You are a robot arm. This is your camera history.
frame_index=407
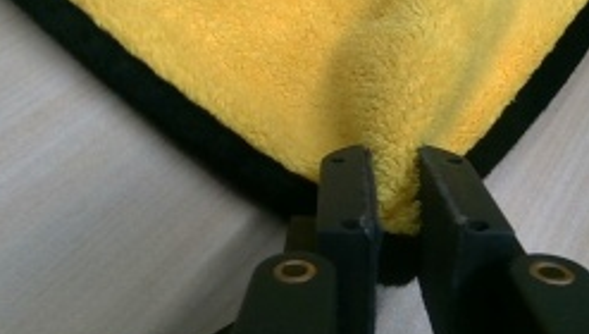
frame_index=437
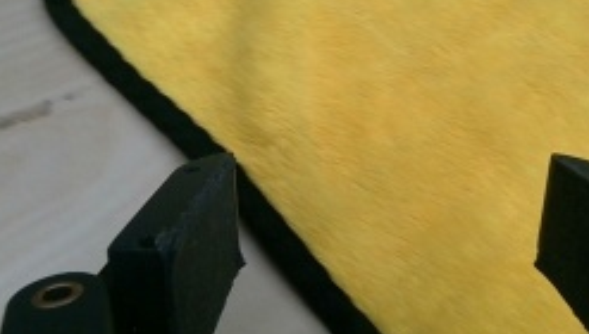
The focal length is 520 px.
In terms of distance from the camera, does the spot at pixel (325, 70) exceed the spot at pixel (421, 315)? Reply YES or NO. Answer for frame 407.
YES.

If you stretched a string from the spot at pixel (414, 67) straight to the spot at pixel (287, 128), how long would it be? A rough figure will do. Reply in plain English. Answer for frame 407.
Roughly 3 cm.

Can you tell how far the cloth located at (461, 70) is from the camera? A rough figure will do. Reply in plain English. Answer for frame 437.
20 cm or so.

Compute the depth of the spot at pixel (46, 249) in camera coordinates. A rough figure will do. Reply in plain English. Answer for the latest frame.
It's 15 cm away.

